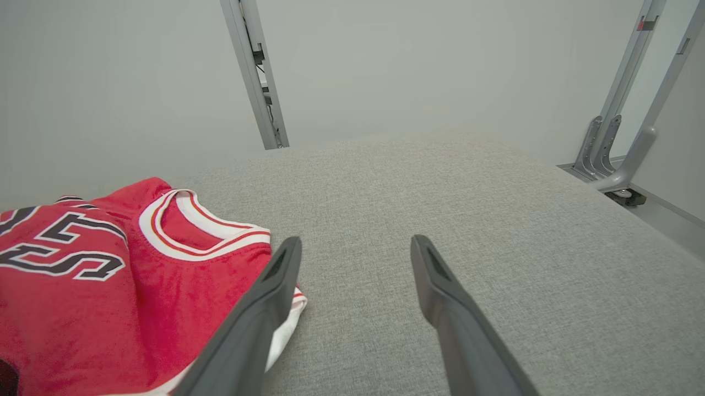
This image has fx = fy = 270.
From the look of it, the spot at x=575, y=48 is 0.69 meters from the camera.
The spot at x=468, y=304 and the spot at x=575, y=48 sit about 0.96 meters from each other.
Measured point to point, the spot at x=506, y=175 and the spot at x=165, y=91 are 0.73 meters apart.
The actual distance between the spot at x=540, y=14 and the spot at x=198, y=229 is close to 0.88 meters.
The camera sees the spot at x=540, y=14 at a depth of 0.64 meters.
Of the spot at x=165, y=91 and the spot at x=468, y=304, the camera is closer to the spot at x=468, y=304.
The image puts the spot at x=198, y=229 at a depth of 0.25 meters.
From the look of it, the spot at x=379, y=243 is 0.24 meters from the camera.
